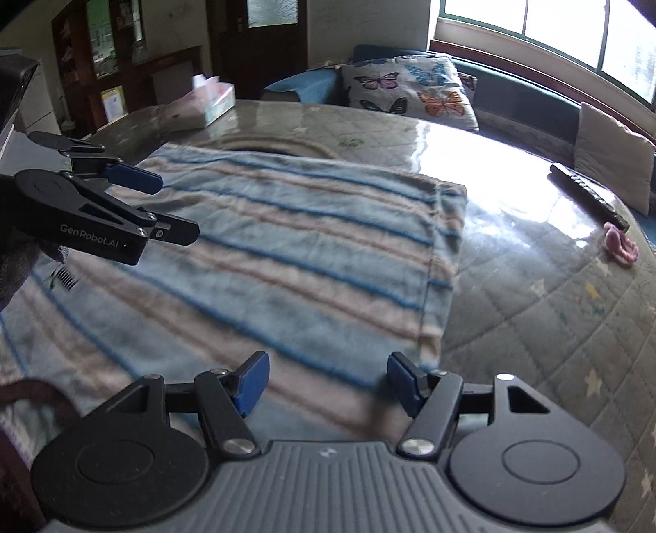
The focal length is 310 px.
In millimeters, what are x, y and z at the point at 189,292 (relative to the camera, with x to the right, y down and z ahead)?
(-102, 7, 206)

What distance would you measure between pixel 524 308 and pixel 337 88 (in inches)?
60.95

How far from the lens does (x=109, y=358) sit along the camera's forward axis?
0.165m

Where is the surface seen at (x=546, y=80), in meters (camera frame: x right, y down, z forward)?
(1.464, -1.360, 1.289)

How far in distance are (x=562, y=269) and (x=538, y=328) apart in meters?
0.091

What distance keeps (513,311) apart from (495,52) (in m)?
2.458

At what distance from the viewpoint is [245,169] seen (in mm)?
331

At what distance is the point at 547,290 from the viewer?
0.695 ft

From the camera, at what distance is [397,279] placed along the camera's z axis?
0.212 metres

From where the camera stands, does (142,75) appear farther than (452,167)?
Yes

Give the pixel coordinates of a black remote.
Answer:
(591,197)

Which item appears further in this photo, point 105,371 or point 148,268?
point 148,268

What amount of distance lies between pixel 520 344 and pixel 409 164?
253 millimetres

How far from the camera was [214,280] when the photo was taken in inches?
8.44

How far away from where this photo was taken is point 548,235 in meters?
0.263

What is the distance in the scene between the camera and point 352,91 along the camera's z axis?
129.4 centimetres

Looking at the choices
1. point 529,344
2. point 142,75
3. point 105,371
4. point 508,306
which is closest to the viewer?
point 105,371

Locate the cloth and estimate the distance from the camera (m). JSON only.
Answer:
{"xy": [287, 254], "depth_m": 0.231}

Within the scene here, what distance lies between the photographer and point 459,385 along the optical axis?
0.273ft
